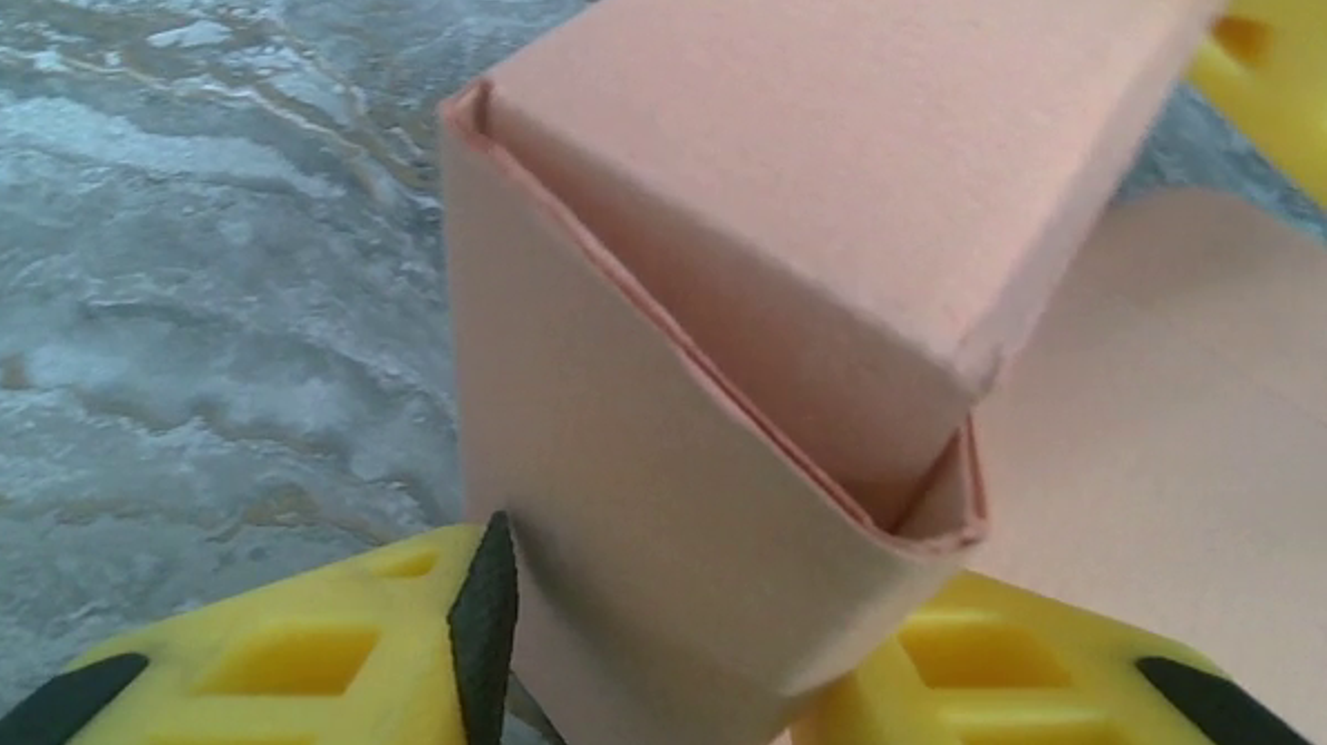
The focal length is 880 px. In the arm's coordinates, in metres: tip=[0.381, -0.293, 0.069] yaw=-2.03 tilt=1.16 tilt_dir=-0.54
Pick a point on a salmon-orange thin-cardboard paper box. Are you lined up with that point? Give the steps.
Salmon-orange thin-cardboard paper box: pixel (775, 201)
Where the gripper would land if lowered vertically: (636, 571)
Offset right in the image ≈ -0.001 m
Offset up in the image ≈ 0.006 m
Image right, in the arm's axes = (cos(yaw), sin(yaw)) = (cos(-2.03), sin(-2.03)) = (-0.443, -0.896)
Image up, in the arm's axes = (-sin(yaw), cos(yaw)) = (0.896, -0.443)
Move = offset right * image right + offset up * image up = -0.001 * (-0.443, -0.896) + 0.006 * (0.896, -0.443) = (0.006, -0.002) m
Target = tip + move = (0.381, -0.293) + (0.006, -0.002) = (0.387, -0.295) m
Length of the move = sqrt(0.006^2 + (-0.002)^2) = 0.006 m
Lined up (within 0.02 m)? 0.006 < 0.02, so yes
